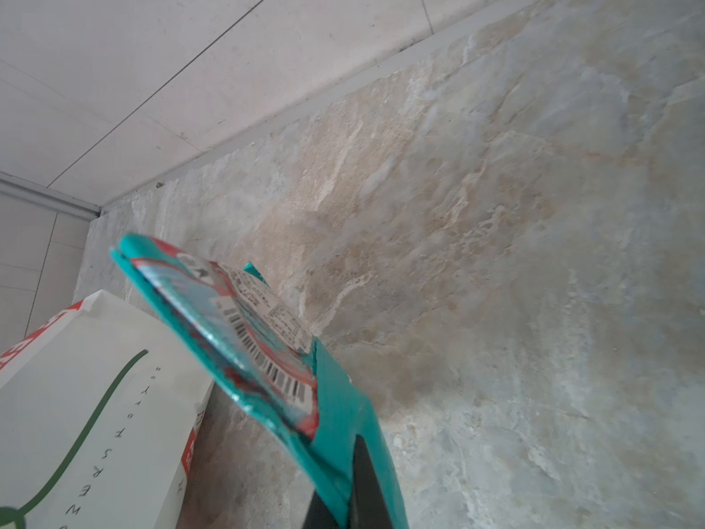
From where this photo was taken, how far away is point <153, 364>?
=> 23.7 centimeters.
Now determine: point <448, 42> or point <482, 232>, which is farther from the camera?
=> Point <448, 42>.
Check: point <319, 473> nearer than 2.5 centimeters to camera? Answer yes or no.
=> No.
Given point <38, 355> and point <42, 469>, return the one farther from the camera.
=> Point <38, 355>.
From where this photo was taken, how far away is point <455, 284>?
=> 17.9 centimeters.
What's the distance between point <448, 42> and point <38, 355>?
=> 34.9 centimeters.
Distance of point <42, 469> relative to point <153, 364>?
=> 8.5 centimeters.
